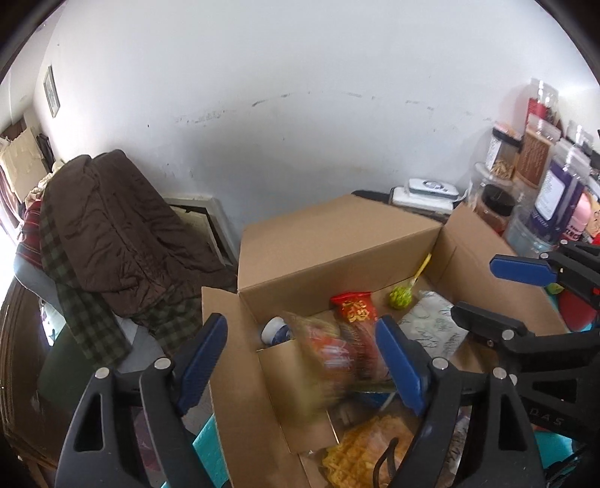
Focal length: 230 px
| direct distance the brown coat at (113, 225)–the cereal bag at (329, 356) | 57.1 centimetres |
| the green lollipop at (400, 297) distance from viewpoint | 24.5 centimetres |
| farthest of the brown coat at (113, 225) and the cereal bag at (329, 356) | The brown coat |
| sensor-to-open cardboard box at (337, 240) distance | 24.6 centimetres |
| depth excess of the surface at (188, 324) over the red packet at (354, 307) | 33.1 centimetres |
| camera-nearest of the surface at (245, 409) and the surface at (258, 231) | The surface at (245, 409) |
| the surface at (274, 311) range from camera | 23.2 centimetres |
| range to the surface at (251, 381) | 14.2 centimetres |
